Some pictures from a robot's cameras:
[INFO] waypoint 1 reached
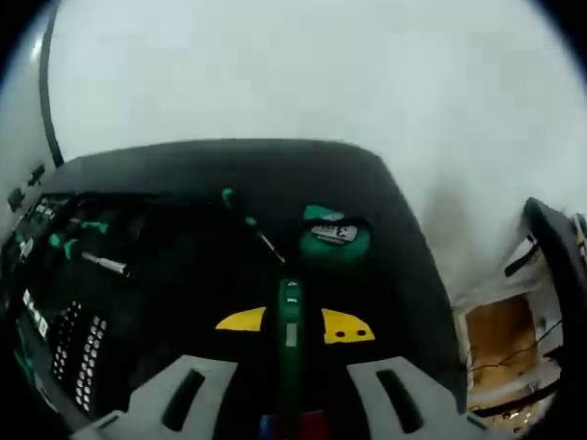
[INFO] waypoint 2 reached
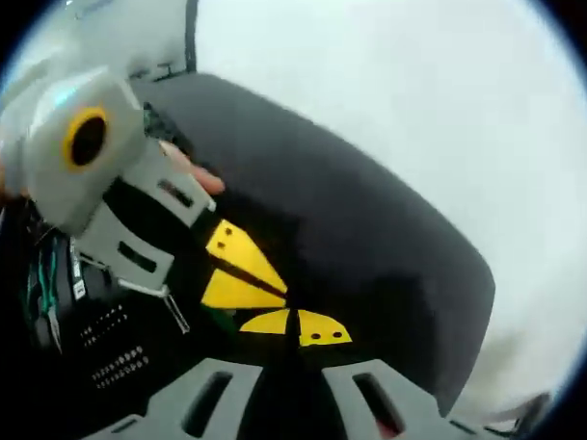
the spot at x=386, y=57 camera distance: 7.9 in
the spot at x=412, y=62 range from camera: 7.1 in
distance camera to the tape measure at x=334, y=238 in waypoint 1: 5.5 in
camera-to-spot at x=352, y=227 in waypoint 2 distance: 8.0 in
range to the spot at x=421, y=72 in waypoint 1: 9.5 in
